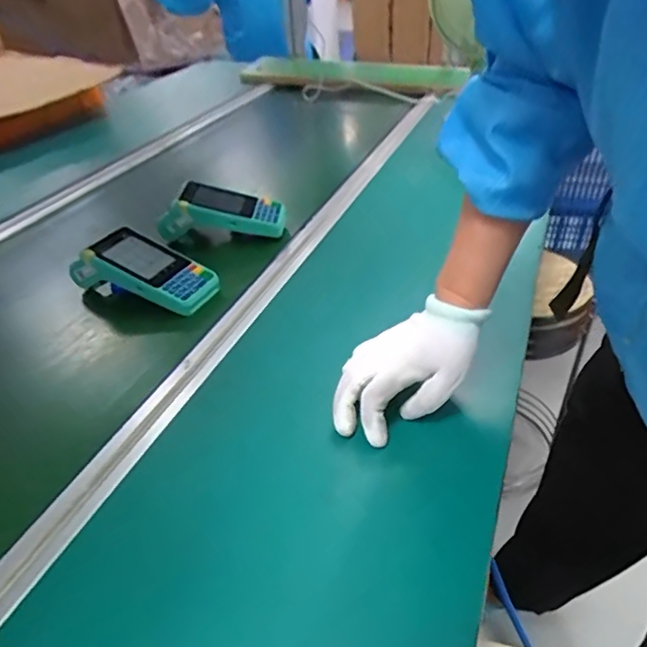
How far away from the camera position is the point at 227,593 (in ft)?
1.225

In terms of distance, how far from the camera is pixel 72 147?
3.995ft

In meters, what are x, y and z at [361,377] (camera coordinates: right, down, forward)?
(0.034, 0.050, 0.458)

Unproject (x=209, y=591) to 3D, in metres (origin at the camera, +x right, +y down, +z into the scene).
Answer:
(-0.084, 0.198, 0.372)

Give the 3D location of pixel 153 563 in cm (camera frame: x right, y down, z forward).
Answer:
(-12.7, 18.1, 38.3)

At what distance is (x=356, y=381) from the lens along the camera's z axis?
18.05 inches

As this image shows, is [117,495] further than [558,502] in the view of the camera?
No

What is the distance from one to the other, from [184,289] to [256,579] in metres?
0.370

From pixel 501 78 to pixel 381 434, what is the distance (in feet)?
0.956

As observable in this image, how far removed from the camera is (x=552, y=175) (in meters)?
0.427

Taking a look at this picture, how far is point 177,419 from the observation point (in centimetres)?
49.4

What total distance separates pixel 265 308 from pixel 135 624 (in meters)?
0.373

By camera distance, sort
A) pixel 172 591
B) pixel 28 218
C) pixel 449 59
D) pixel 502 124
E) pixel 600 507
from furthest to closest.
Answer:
1. pixel 449 59
2. pixel 28 218
3. pixel 600 507
4. pixel 502 124
5. pixel 172 591

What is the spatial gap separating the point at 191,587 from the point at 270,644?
2.82 inches

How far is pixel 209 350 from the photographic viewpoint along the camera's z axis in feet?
1.893

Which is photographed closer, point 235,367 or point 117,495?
point 117,495

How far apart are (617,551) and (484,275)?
0.579m

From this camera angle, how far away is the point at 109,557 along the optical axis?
0.382 metres

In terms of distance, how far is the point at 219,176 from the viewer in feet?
4.421

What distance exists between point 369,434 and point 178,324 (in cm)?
30.0

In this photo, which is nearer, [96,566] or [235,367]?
[96,566]

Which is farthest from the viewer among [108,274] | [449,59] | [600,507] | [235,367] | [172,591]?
[449,59]

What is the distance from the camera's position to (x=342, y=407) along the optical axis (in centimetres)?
45.5
